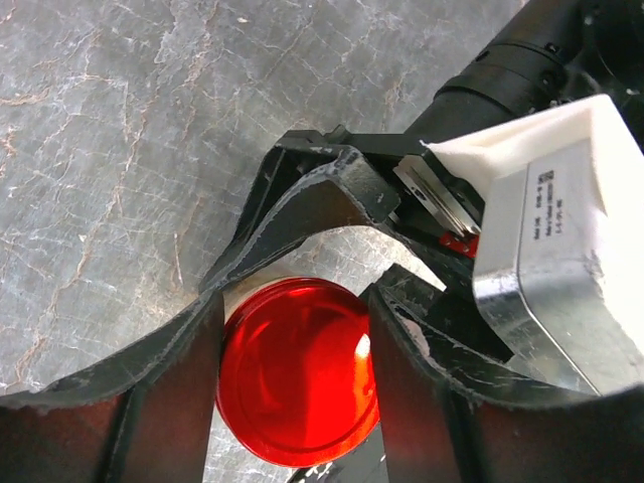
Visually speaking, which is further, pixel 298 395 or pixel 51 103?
pixel 51 103

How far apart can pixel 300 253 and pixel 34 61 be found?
7.76 inches

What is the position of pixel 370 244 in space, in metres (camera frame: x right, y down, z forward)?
(0.033, 0.002, 0.303)

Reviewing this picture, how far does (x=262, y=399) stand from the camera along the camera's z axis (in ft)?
0.459

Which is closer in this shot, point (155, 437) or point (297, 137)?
point (155, 437)

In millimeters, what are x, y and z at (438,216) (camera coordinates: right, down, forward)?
(36, -8, 138)

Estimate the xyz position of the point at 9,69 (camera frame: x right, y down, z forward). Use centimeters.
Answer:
(-18.2, -10.0, 24.3)

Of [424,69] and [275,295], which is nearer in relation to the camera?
[275,295]

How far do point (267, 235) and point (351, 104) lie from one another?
163 mm

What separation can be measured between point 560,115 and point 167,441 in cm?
11.1

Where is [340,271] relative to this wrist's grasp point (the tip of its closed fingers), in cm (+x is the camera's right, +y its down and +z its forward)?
(2.2, 0.1, 15.1)

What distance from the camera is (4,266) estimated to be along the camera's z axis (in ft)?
0.826

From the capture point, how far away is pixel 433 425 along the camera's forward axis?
0.091m

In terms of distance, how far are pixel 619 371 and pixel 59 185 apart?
0.922ft

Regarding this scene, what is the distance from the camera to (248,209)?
7.85 inches

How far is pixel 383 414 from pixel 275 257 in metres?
0.068

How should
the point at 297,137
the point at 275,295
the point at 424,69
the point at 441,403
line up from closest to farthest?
the point at 441,403 → the point at 275,295 → the point at 297,137 → the point at 424,69

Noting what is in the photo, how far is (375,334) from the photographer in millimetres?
145

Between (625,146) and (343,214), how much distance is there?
6.8 cm

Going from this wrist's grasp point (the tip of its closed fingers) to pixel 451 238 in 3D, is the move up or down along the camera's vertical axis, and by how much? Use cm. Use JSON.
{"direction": "up", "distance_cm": 2.0}

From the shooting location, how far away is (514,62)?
0.520 feet

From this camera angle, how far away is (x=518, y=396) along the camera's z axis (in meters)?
0.065

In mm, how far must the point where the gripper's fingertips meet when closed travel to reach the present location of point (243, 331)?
22

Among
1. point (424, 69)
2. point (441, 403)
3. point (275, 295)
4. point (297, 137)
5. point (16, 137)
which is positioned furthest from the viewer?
point (424, 69)

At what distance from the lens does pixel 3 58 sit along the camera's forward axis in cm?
24.2

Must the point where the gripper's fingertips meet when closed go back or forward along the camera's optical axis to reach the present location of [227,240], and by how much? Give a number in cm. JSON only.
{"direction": "forward", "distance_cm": 13.2}

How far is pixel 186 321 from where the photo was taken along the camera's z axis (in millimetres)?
112
